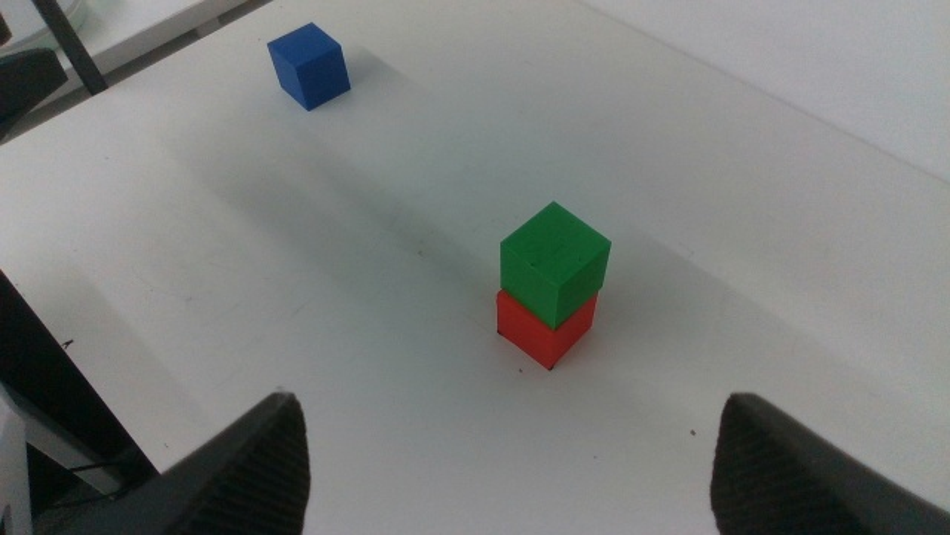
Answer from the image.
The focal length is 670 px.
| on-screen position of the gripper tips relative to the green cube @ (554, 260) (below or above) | below |
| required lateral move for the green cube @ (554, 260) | right |
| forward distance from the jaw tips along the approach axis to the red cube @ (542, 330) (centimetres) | 30.6 |
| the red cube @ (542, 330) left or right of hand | right |
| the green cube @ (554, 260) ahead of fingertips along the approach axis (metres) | 0.284 |
